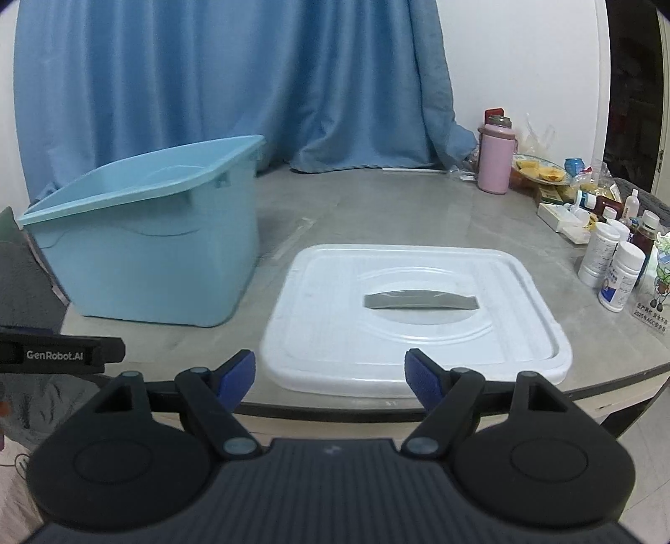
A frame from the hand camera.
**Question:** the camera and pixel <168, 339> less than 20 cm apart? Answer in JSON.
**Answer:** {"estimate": false}

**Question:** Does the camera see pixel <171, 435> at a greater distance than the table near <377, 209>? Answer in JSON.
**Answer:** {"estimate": false}

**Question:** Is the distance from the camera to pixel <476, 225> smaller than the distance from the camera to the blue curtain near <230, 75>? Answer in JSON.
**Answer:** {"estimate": true}

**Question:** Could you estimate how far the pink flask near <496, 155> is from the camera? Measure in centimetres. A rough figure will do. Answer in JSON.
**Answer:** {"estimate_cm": 60}

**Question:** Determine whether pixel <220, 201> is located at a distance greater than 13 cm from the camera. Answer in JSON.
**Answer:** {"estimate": true}

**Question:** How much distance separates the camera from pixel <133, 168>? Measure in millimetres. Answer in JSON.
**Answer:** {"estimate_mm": 397}

